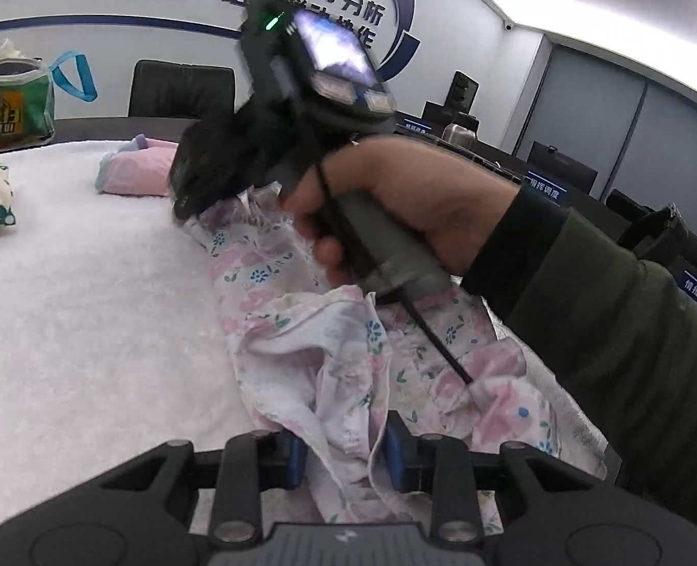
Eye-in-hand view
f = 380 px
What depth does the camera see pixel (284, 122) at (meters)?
About 0.177 m
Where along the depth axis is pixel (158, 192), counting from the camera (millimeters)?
About 353 mm
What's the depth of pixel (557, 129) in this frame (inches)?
About 131.0 in
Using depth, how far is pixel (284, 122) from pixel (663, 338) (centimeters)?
About 22.5 cm
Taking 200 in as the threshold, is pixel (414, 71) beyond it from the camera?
No
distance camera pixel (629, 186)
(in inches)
About 112.1 in
